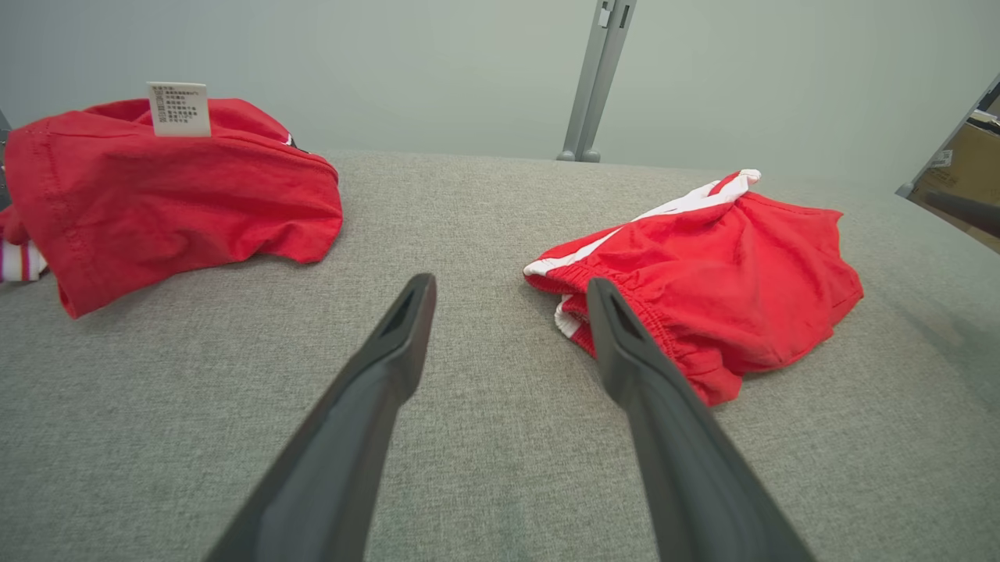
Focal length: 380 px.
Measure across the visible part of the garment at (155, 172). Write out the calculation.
True size ≈ 10.4 cm
Opposite edges: (139, 99), (179, 273)
Size in pixels = sqrt((179 - 139)^2 + (273 - 99)^2) = 179 px
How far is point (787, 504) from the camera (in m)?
0.175
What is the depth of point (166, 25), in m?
0.515
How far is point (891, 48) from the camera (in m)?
0.693
